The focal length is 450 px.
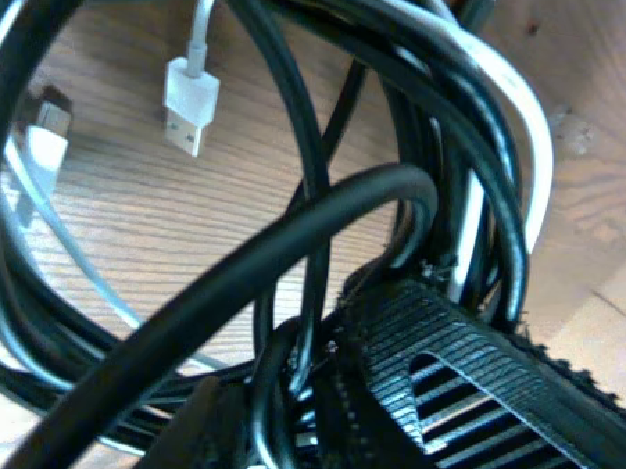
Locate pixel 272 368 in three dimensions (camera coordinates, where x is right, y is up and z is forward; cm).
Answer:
(-0.8, -2.6, 8.7)

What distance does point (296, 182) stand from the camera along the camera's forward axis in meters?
0.183

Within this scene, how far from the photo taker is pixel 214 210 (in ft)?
0.543

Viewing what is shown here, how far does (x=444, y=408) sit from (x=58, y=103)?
4.54 inches

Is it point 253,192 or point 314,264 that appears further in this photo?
point 253,192

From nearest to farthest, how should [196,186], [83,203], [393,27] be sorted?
[393,27], [83,203], [196,186]

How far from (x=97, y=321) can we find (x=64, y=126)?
0.271 ft

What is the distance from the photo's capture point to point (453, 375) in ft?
0.286

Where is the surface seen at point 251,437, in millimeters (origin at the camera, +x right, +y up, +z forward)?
(-12, -40, 88)

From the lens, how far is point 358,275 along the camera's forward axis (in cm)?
9.9

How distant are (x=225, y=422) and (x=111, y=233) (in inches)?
3.56

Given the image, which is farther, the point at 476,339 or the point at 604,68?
the point at 604,68

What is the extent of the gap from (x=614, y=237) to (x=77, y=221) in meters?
0.614

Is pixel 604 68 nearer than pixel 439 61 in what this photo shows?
No

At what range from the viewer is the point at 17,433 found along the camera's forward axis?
176mm

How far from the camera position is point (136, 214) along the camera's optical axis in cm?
14.6

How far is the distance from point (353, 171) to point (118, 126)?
0.104 metres

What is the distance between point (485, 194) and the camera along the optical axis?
0.091 metres

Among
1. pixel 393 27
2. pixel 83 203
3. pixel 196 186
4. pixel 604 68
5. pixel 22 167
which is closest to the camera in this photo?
pixel 393 27

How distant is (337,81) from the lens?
163mm

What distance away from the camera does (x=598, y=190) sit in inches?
16.52

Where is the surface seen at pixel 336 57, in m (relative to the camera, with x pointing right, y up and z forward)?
(0.008, 0.061, 0.156)

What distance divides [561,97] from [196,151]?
22.3cm
